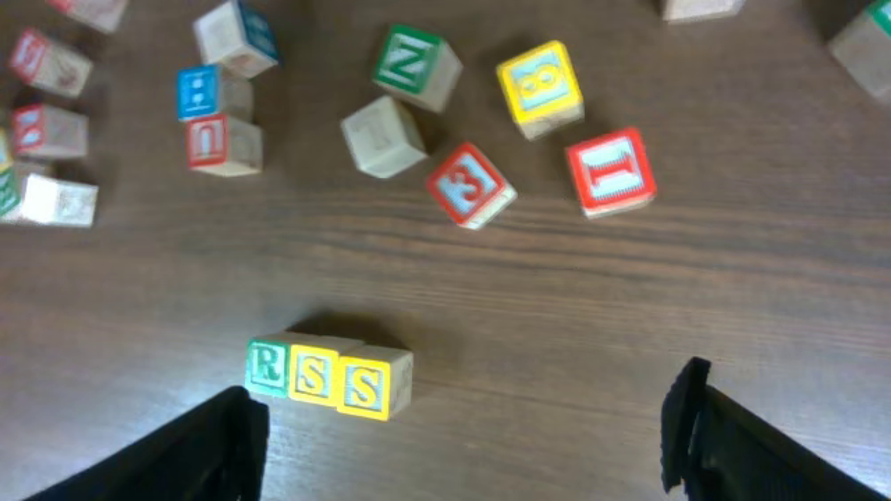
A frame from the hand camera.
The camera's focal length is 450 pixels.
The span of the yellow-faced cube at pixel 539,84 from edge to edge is 3 cm.
